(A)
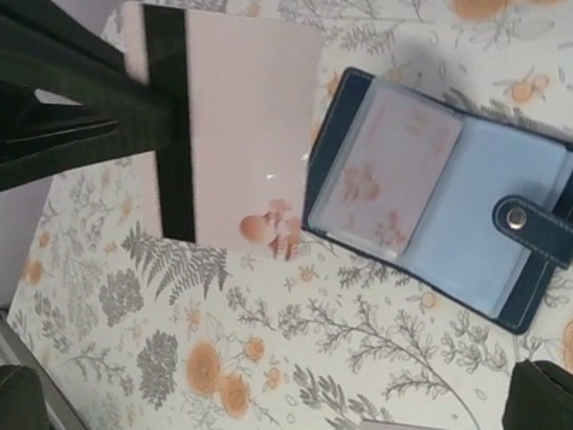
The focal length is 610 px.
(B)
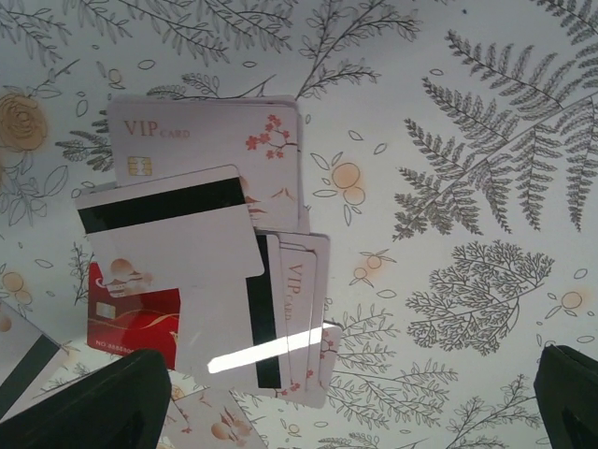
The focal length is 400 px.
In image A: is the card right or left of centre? right
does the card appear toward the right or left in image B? left
